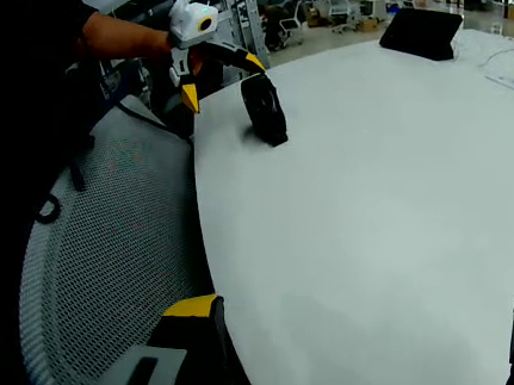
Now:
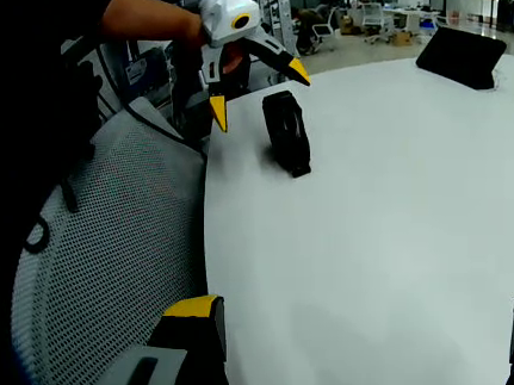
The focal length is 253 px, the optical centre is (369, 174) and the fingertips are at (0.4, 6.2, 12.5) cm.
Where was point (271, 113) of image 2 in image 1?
[249, 94]
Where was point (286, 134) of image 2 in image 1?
[264, 109]
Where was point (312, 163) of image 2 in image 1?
[289, 134]
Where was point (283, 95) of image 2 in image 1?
[258, 77]
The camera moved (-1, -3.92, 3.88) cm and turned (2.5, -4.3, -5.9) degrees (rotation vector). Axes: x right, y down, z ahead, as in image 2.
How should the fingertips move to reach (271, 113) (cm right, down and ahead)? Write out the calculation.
In image 1: (249, 94)
Lens distortion: too large to triangulate
Depth by eye ≈ 29.9 cm
Right of the camera ≈ -12.5 cm
Down from the camera ≈ -7.8 cm
From the fingertips = (right, down, depth) - fingertips = (-12.5, -7.8, 29.9) - (0.4, 6.2, 12.5) = (-12.9, -14.0, 17.4) cm
Is that point where the fingertips would close? no
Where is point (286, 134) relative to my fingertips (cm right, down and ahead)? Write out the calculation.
In image 1: (264, 109)
Lens distortion: too large to triangulate
Depth by eye ≈ 29.0 cm
Right of the camera ≈ -9.9 cm
Down from the camera ≈ -4.9 cm
From the fingertips = (right, down, depth) - fingertips = (-9.9, -4.9, 29.0) - (0.4, 6.2, 12.5) = (-10.3, -11.1, 16.5) cm
Is that point where the fingertips would close? no
